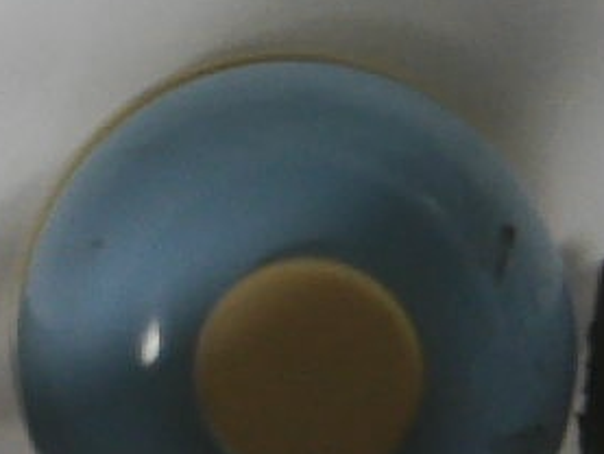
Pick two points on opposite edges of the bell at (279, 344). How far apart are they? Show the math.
True span ~ 5.5 cm
Opposite edges: (16, 344), (574, 344)
Span in pixels = 574 - 16 = 558 px
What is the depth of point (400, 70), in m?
0.14
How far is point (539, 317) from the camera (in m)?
0.10
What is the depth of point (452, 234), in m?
0.10
